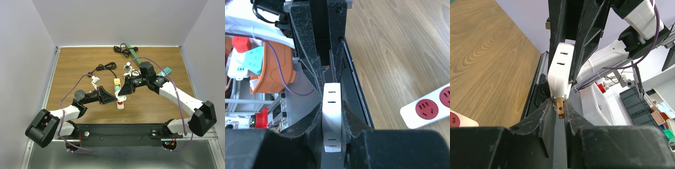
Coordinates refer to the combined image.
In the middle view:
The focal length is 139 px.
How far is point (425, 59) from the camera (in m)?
0.286
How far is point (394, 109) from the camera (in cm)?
32.3
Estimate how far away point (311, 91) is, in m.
0.604
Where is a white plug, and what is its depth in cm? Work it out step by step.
Position in the image: (331, 95)
Edges: (331, 82), (331, 152)
Apparent size = 152 - 82 = 70 px
Physical size ~ 6.7 cm
Distance from the camera = focal length * physical size / apparent size = 139 * 6.7 / 70 = 13.3 cm
